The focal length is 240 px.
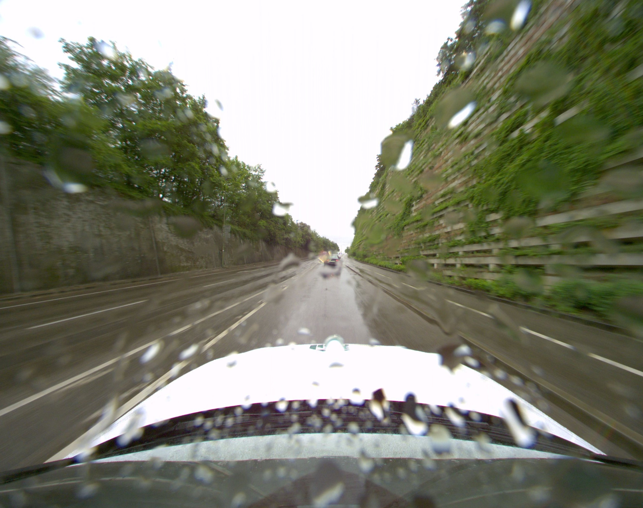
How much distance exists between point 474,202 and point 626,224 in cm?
622

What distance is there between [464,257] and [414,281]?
2.53 m

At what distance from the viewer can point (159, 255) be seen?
14.5 meters

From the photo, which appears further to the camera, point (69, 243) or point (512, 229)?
point (69, 243)

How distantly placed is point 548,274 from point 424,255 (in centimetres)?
797

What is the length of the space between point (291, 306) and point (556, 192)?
832 centimetres

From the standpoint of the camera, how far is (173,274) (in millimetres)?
15319

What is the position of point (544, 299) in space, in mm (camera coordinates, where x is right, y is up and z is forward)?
(5852, -1229, 6444)

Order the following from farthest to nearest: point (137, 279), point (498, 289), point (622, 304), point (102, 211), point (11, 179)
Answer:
point (137, 279) > point (102, 211) > point (11, 179) > point (498, 289) > point (622, 304)

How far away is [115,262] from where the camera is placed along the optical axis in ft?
38.3

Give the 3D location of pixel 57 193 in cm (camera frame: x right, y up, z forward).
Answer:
(-1105, 240, 991)

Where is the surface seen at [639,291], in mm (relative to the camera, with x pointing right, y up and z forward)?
(5318, -650, 4075)

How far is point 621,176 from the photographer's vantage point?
554cm

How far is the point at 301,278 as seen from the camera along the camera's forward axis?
580 inches

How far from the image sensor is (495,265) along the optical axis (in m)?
9.19

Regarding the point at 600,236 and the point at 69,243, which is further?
the point at 69,243

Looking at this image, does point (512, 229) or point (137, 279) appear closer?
point (512, 229)

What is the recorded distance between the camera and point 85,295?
891 cm

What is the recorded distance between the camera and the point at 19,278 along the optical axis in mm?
8236

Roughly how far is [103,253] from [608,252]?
17.7 metres

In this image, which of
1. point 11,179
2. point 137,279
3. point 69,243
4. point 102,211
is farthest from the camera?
point 137,279

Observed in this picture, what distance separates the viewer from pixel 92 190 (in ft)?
37.6

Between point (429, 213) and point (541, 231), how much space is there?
923 centimetres
